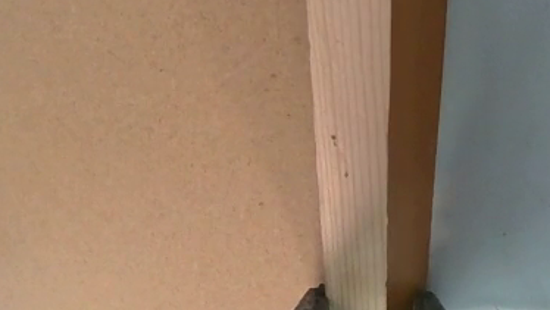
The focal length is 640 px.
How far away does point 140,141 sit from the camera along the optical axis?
17.6 cm

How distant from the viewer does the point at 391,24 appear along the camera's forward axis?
0.326 feet

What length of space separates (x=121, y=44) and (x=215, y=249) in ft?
0.188

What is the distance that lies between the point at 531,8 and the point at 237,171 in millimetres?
81

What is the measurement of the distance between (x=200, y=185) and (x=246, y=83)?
0.038m

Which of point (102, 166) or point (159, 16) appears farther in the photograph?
point (102, 166)

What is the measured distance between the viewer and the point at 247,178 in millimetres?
154

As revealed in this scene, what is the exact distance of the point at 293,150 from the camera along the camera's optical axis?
140mm

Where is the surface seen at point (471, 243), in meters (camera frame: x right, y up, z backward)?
(0.040, -0.018, -0.126)

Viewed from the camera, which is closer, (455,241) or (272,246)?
(455,241)

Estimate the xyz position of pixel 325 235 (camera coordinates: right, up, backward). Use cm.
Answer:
(1.0, -1.6, -12.8)

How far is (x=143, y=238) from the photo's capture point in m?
0.199

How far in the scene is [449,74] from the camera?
112mm

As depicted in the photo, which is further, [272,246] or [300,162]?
[272,246]

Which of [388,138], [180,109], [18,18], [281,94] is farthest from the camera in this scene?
[18,18]

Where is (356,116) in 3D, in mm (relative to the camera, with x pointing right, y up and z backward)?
(14, 6, -110)

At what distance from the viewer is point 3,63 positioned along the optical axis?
20.0cm

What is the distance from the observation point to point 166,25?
148 millimetres

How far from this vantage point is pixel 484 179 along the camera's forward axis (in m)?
0.117

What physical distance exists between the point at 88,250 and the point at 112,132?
0.059 metres

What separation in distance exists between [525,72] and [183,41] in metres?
0.076

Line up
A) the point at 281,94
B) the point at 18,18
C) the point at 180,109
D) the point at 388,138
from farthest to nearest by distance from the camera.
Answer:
the point at 18,18, the point at 180,109, the point at 281,94, the point at 388,138

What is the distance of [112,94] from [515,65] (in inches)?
4.22
